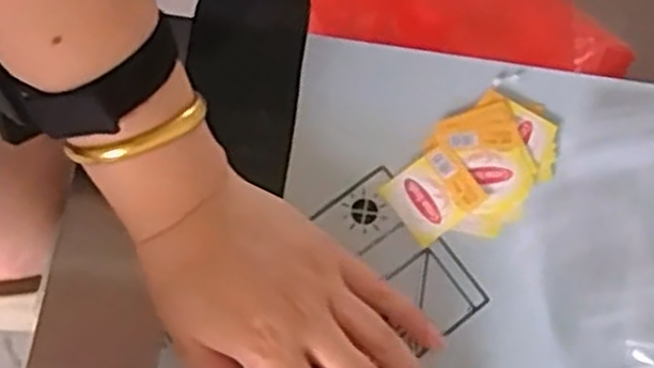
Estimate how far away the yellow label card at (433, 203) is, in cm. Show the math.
Endpoints: (398, 217), (465, 163)
True size ≈ 4.5 cm
Apparent size = √((465 - 398)² + (217 - 163)²) = 86 px
Focal length ≈ 850 px
Depth = focal length · true size / apparent size = 850 · 4.5 / 86 = 44.5 cm
